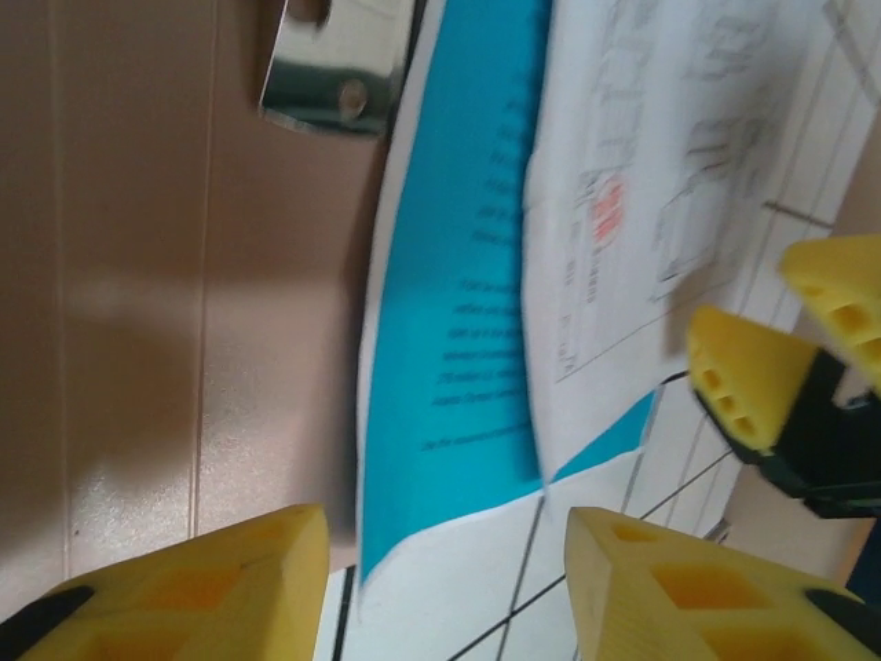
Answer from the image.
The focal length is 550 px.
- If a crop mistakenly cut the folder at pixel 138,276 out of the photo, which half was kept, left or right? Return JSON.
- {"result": "right"}
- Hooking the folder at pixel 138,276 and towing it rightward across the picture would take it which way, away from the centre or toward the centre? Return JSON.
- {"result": "toward the centre"}
